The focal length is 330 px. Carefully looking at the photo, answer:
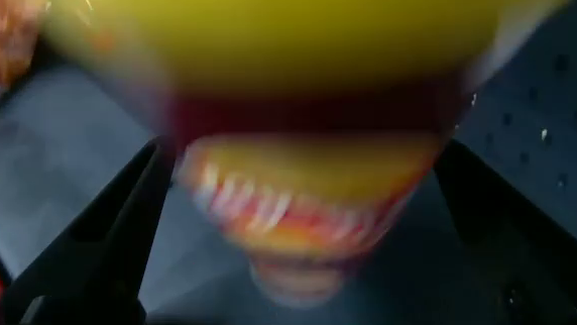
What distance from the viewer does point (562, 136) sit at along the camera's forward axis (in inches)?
8.57

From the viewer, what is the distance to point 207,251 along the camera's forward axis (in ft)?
0.71

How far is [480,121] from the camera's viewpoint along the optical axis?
9.80 inches

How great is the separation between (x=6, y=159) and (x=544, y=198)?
1.325 ft

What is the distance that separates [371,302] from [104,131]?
0.788 feet

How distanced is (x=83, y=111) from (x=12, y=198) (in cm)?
8.7

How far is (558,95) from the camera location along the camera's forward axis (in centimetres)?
20.2

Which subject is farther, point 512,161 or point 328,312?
point 512,161

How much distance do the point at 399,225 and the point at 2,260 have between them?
270 millimetres

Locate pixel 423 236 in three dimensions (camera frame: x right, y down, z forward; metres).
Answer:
(0.087, 0.048, 0.221)

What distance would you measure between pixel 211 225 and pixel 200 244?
14 mm

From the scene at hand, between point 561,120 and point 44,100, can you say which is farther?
point 44,100

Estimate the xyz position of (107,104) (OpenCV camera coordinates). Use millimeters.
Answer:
(-160, -51, 286)

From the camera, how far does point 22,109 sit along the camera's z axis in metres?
0.29

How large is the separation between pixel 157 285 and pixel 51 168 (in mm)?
135

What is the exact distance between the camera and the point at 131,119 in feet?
0.91

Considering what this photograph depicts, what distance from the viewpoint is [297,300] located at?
7.95 inches

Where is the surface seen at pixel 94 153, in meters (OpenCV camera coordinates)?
(-0.155, -0.007, 0.260)

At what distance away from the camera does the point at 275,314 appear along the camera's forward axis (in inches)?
7.79

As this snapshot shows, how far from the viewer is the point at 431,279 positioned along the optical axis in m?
0.21

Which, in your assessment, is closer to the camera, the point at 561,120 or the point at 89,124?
the point at 561,120
